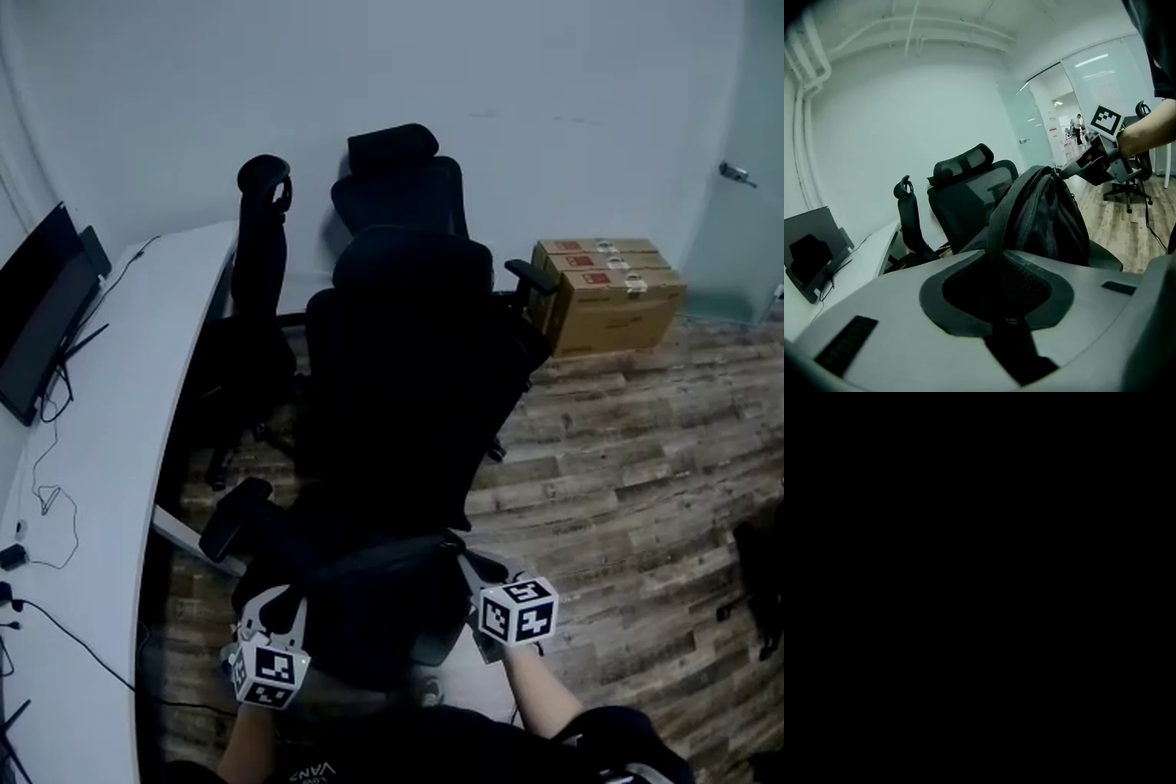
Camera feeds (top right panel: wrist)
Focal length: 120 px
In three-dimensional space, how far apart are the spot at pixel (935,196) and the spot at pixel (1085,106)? ~9.9 ft.
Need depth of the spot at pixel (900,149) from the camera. ~4.3 ft.
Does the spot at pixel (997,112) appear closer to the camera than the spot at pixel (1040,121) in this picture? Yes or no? Yes.
